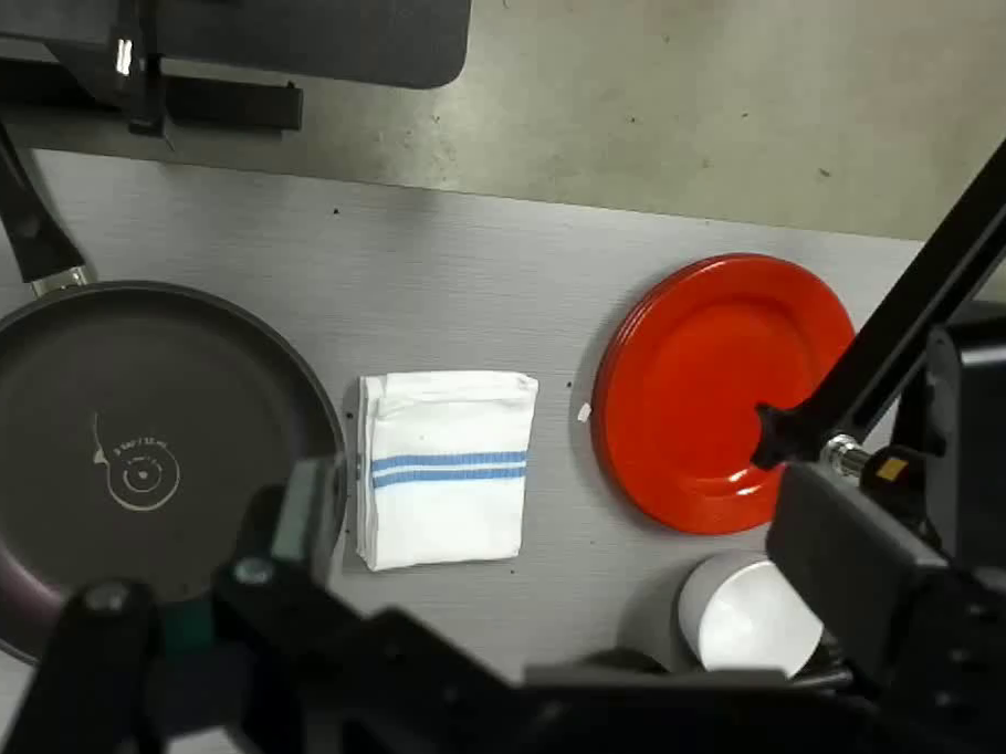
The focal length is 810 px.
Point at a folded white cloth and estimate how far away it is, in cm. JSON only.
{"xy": [452, 477], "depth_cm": 68.4}
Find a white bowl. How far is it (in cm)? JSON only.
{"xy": [755, 615], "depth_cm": 74.9}
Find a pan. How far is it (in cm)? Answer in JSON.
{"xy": [129, 399], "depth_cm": 62.9}
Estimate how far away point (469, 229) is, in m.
0.668
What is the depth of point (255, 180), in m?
0.623
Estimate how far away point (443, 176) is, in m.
1.500
